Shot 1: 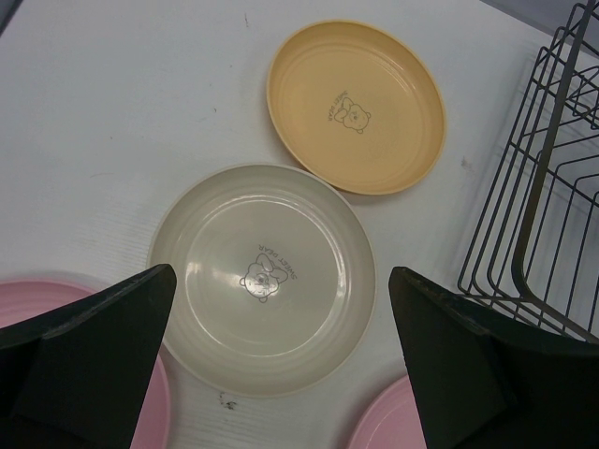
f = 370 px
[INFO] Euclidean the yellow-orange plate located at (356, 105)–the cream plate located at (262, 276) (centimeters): 21.3
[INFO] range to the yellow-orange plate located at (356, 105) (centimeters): 39.7
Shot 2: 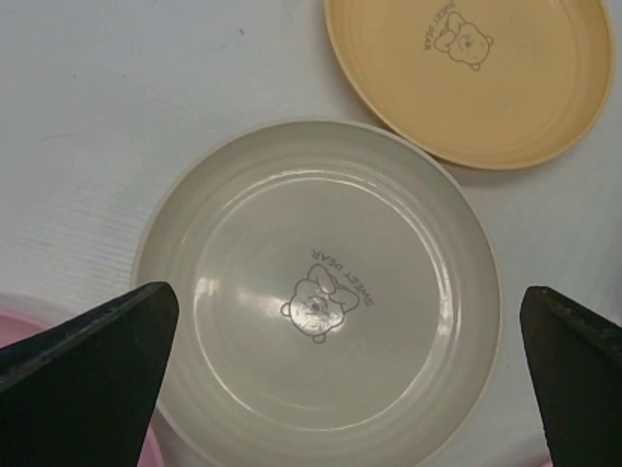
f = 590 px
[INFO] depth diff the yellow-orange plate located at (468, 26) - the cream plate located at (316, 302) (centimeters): 5.8
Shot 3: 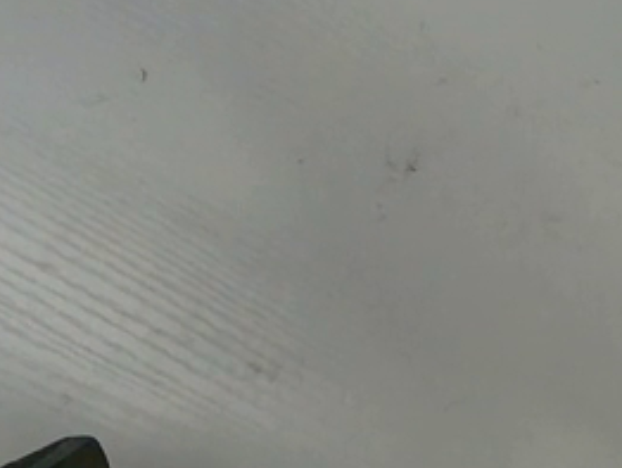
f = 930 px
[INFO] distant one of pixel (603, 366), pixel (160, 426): pixel (603, 366)
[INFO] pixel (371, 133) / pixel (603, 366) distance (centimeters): 12.5
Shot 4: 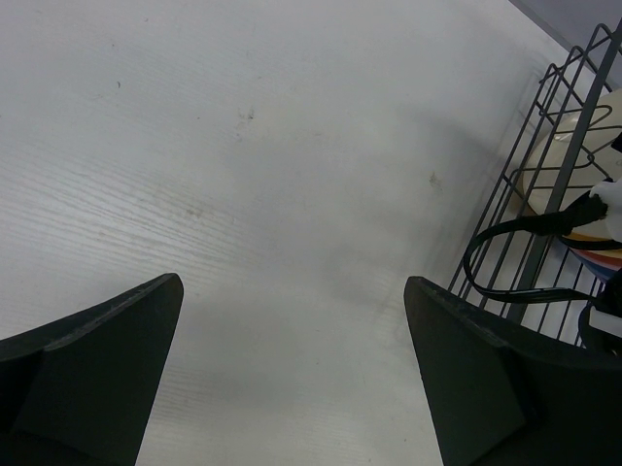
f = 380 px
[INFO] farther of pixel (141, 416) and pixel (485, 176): pixel (485, 176)
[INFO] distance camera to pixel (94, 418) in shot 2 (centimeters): 11.1
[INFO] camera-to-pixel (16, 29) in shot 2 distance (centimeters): 33.9
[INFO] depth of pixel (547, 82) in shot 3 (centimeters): 35.4
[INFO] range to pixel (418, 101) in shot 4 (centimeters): 37.5
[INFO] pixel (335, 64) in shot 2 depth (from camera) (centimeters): 36.5
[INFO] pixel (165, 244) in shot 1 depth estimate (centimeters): 30.7
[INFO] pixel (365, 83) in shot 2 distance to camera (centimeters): 35.9
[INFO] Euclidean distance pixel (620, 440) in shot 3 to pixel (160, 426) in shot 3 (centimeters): 17.4
